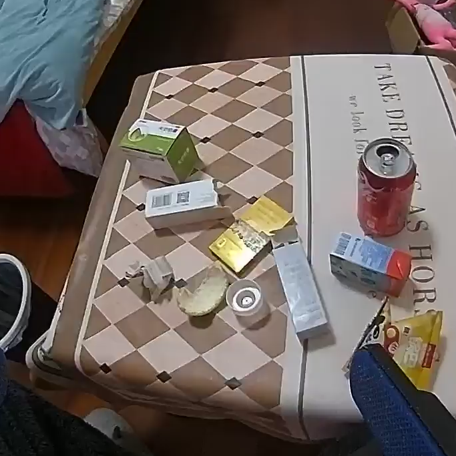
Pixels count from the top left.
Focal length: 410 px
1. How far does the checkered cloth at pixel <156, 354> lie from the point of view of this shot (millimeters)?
The checkered cloth at pixel <156, 354> lies at roughly 481 mm from the camera.
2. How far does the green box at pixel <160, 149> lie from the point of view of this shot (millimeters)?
The green box at pixel <160, 149> lies at roughly 553 mm from the camera.
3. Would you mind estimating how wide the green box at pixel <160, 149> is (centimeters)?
The green box at pixel <160, 149> has a width of 8.3 cm.
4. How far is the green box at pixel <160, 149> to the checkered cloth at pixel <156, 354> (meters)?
The actual distance between the green box at pixel <160, 149> and the checkered cloth at pixel <156, 354> is close to 0.268 m.
